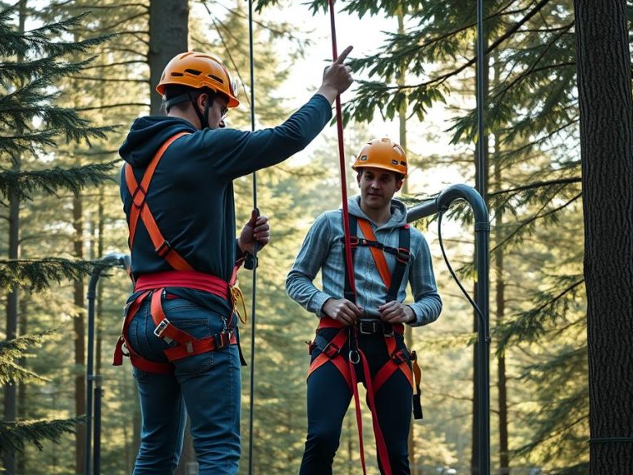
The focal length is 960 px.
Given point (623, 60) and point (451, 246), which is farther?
point (451, 246)

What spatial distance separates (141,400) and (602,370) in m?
2.98

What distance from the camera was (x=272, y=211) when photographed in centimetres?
2072

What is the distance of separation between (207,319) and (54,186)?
611cm

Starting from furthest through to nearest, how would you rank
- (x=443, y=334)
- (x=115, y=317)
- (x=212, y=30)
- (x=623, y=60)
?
(x=115, y=317)
(x=443, y=334)
(x=212, y=30)
(x=623, y=60)

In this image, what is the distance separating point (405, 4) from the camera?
30.4ft

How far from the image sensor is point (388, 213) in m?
4.91

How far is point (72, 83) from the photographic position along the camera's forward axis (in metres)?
14.7

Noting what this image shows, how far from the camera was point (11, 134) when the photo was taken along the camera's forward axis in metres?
12.9

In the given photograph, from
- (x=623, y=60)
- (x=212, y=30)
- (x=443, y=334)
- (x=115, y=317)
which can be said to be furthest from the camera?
(x=115, y=317)

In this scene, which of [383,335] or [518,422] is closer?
[383,335]

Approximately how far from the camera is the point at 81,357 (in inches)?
898

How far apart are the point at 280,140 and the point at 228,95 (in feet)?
1.56

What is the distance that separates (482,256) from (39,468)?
22.9 meters

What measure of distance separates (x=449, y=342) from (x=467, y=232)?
13.5 feet

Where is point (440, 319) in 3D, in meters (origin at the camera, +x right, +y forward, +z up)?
(5.59, 43.12, -3.68)

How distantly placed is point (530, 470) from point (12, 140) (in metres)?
16.1

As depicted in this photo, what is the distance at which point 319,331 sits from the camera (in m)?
4.65

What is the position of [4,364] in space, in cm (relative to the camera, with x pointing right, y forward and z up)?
(-288, 886, -117)

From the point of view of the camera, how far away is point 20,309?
23.3m

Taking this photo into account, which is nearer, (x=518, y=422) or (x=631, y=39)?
(x=631, y=39)

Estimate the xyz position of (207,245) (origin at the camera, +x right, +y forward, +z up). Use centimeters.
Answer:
(-42, 368, -3)

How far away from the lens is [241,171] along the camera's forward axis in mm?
3643
